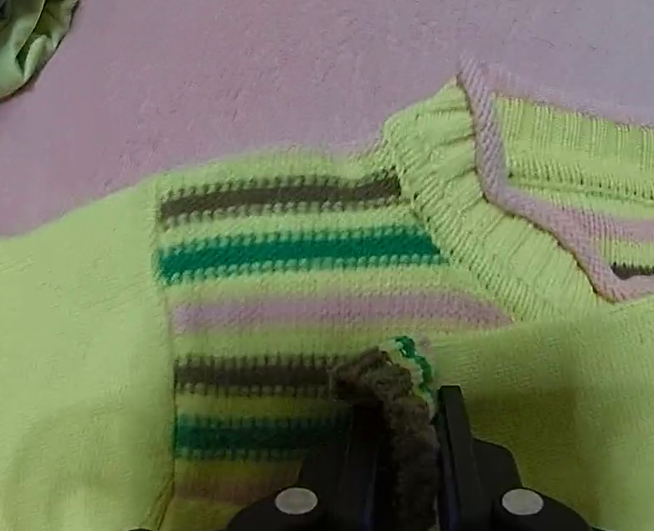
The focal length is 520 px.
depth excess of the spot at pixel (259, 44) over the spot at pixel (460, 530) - 7.6 cm
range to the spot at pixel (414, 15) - 14.5 cm
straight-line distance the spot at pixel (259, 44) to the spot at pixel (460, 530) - 13.4 cm
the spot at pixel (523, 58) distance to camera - 13.9 cm
